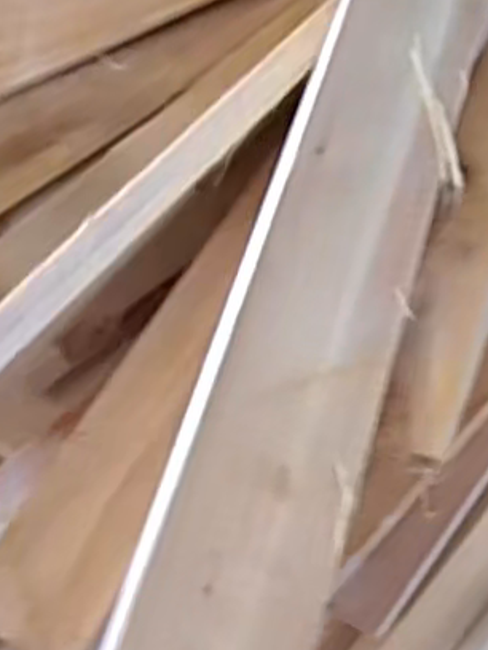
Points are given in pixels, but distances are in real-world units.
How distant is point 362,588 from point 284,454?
5.12 inches

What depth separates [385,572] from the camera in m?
0.51

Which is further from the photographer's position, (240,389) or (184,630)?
(240,389)

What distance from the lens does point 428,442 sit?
0.44 meters

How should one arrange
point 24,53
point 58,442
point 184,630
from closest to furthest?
point 184,630 < point 58,442 < point 24,53

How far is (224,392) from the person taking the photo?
41.8cm

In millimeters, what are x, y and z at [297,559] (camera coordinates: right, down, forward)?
(21, 91, 397)

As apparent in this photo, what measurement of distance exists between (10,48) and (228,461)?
0.967 ft

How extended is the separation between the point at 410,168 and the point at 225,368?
145 millimetres

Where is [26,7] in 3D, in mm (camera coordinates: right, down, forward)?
(-115, -169, 576)

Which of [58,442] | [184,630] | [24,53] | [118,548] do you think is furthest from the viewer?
[24,53]

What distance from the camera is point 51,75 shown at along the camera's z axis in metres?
0.60

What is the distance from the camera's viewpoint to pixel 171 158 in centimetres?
48.5

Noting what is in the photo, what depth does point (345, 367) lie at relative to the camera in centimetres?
44.1

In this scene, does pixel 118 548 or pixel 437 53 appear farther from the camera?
pixel 437 53

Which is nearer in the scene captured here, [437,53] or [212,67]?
[437,53]

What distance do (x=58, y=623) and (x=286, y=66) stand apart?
0.933 feet

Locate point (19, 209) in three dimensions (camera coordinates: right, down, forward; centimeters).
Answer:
(-11.3, -5.8, 54.5)

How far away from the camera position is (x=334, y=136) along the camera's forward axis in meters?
0.48

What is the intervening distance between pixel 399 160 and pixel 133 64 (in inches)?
7.30

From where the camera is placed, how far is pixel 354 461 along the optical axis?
420mm

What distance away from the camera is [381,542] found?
515 millimetres

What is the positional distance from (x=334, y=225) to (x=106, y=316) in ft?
0.45
